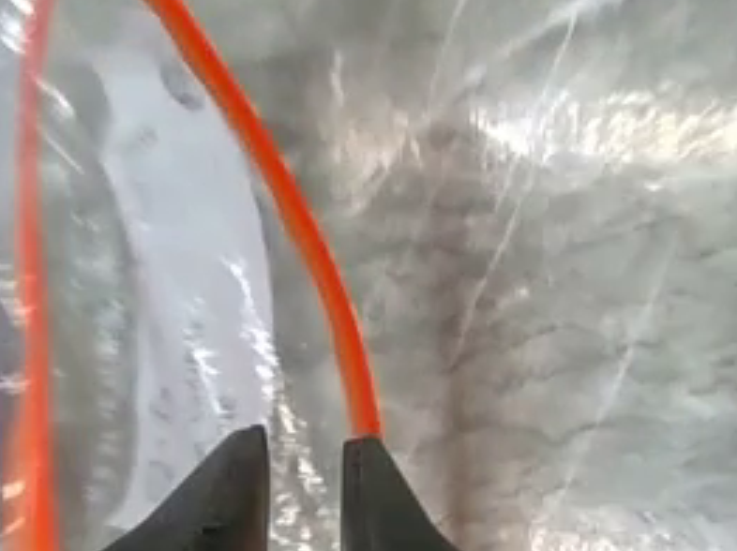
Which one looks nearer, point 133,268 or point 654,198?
point 654,198

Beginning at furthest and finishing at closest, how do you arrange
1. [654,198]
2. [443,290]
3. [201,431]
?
[201,431], [443,290], [654,198]

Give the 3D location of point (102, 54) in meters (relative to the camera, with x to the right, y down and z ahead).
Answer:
(-0.070, -0.058, 0.290)

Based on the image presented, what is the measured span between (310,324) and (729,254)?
0.10 meters

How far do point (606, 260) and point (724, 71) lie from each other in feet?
0.14

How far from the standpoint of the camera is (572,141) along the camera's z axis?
0.22 m

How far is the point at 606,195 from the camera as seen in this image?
0.22m

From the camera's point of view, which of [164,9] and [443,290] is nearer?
[443,290]

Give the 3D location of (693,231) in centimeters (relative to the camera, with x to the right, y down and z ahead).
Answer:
(6.2, -0.8, 21.2)

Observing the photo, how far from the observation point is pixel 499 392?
0.23 m

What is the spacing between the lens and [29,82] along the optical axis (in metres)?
0.30

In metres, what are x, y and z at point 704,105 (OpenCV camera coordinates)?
(0.063, -0.032, 0.210)

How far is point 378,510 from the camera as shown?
112mm

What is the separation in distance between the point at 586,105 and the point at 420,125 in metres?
0.04

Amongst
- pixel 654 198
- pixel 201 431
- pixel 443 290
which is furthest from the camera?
pixel 201 431

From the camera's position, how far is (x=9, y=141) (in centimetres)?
31.0

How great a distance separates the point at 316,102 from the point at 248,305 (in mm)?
51

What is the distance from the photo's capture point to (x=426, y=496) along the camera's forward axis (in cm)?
24.4

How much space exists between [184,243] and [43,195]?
5.3 centimetres

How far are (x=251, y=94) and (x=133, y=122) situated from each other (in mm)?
38

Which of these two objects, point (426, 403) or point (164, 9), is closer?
point (426, 403)

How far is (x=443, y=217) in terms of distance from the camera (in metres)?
0.24

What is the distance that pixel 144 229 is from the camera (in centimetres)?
28.4
